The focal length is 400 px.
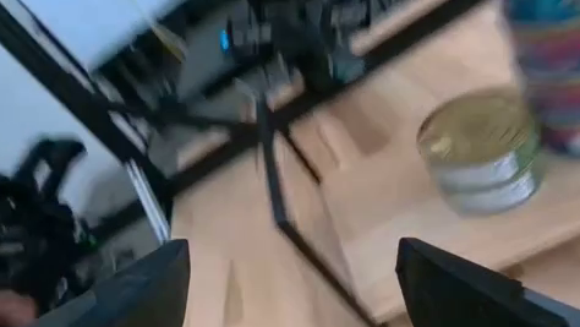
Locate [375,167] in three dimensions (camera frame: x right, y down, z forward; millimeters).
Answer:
(95, 5, 458)

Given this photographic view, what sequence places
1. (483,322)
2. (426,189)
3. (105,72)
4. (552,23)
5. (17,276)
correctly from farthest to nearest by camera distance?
(105,72) → (17,276) → (426,189) → (552,23) → (483,322)

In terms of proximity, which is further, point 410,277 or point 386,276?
point 386,276

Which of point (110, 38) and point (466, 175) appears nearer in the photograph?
point (466, 175)

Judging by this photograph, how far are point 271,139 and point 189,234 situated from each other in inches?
14.14

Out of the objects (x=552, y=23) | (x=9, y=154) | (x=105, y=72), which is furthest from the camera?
(x=105, y=72)

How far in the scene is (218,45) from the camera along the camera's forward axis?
111.9cm

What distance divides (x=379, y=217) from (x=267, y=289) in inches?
6.52

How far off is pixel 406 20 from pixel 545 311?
751 millimetres

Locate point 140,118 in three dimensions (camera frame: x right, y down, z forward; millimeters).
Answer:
(-264, -79, 686)

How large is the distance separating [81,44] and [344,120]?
107.10 inches

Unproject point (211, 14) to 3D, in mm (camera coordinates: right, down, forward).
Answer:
(-572, -1070, 2882)

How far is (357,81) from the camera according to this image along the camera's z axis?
721mm

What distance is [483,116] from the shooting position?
335 millimetres

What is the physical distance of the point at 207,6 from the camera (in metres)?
2.848

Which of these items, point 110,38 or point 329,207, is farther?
point 110,38

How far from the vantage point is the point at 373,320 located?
322mm

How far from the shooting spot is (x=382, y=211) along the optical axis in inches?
15.87

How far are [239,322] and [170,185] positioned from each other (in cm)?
38.6

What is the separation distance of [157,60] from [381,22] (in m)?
2.454

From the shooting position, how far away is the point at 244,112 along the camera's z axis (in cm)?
88.2

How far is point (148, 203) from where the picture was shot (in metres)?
0.707

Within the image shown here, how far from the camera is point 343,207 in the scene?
17.13 inches
